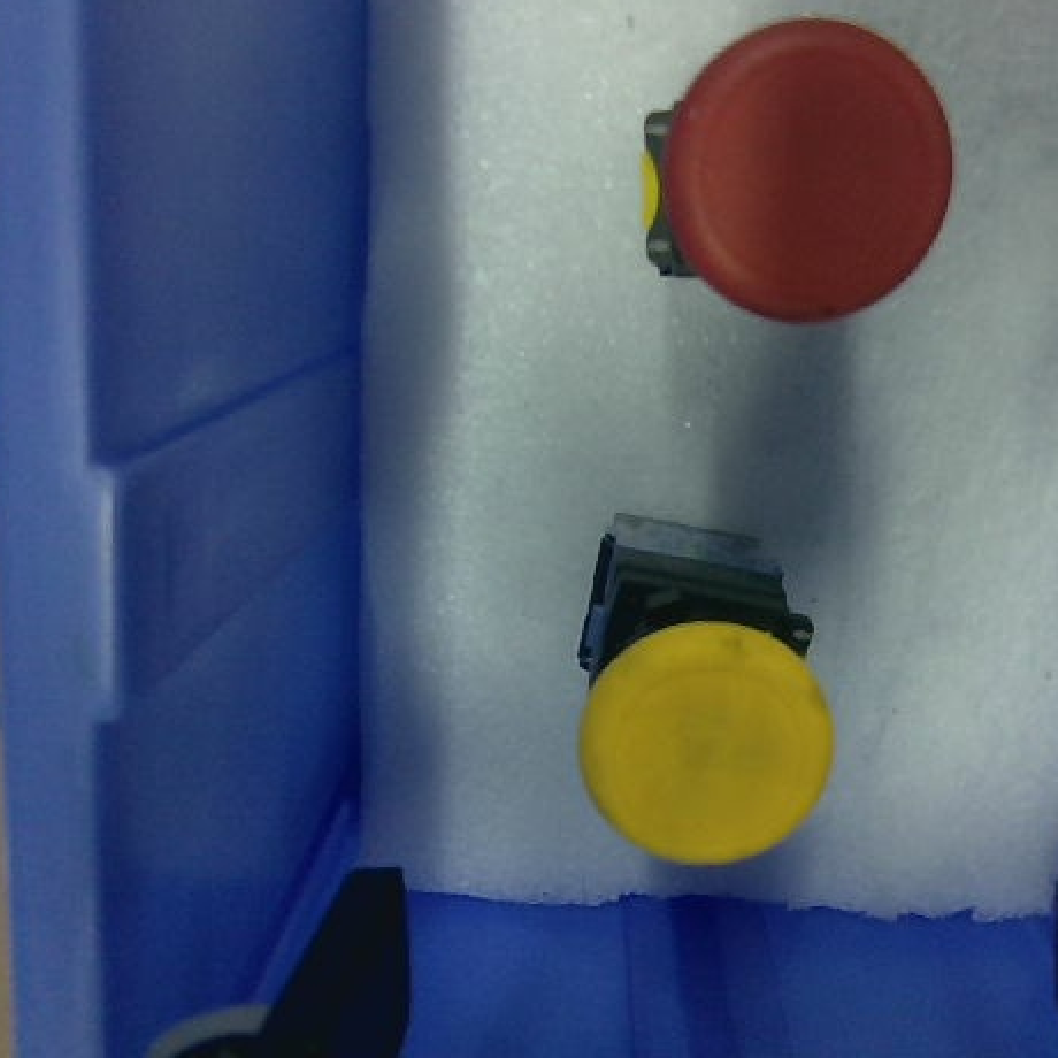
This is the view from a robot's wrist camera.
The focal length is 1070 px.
Operator: If a waterline drawn on the image rose steadily from its bottom edge, which of the red button seen at (806, 173) or the yellow button seen at (709, 730) would it reach first?
Robot: the yellow button
Operator: If the image centre were the origin and the x-axis pointed left, would the red button seen at (806, 173)'s x value be positive or negative?
Robot: negative
